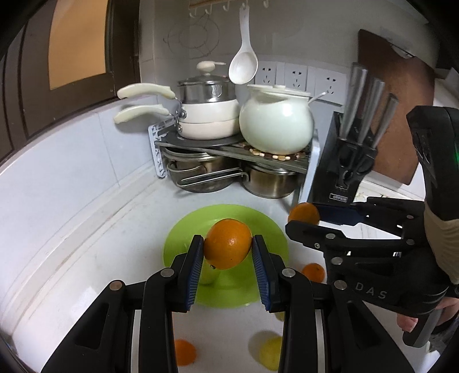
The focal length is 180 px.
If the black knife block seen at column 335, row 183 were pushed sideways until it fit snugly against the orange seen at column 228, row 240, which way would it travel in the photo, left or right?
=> left
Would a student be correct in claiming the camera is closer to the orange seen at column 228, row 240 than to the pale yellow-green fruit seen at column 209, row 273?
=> yes
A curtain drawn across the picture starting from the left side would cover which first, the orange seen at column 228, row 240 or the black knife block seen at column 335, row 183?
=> the orange
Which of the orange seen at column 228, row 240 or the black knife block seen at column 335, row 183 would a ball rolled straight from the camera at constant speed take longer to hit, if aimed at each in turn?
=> the black knife block
